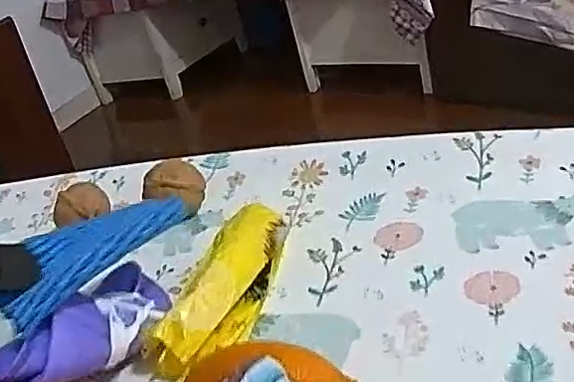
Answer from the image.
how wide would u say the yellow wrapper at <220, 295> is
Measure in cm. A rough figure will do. That'd be about 4 cm.
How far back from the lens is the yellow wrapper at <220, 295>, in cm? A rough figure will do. It's 25 cm away.
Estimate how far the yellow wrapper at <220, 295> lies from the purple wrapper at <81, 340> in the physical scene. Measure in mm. 61 mm or so.
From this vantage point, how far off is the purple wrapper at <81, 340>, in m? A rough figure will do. Roughly 0.23 m from the viewpoint.
